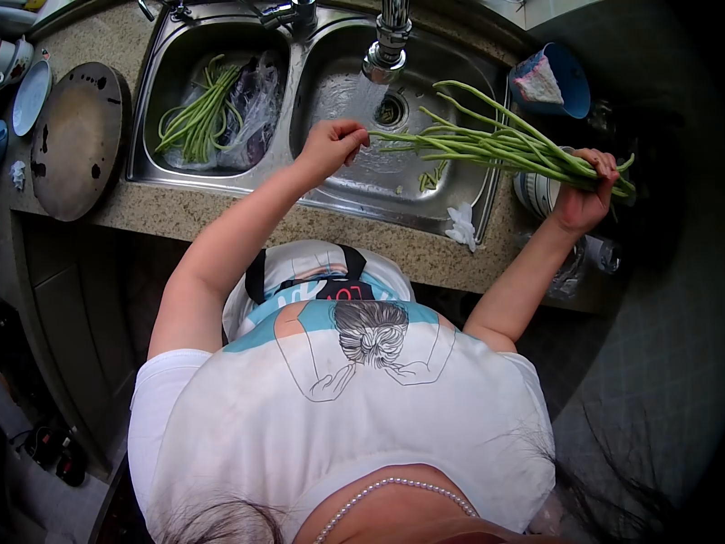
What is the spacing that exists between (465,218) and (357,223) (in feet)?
0.766

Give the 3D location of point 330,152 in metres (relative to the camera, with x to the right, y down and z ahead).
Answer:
(-0.038, -0.152, 0.332)

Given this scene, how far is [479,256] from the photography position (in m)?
0.572

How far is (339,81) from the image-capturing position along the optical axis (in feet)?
1.884

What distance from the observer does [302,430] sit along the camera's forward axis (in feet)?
0.504

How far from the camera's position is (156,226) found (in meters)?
0.439

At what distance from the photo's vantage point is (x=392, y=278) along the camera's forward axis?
0.427 metres

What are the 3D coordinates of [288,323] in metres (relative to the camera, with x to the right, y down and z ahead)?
(-0.057, 0.040, 0.208)

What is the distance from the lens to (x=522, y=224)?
56.0 centimetres

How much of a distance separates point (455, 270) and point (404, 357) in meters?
0.401

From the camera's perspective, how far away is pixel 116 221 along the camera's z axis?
0.413 metres

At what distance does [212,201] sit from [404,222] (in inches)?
14.62

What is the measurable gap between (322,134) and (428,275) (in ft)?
1.165

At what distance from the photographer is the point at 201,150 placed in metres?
0.472

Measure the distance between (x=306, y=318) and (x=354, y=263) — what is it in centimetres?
19.0

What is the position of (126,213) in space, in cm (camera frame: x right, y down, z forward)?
(-48.3, -12.0, 41.5)

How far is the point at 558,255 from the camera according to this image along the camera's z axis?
0.290 m

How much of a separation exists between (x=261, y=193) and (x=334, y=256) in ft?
0.454
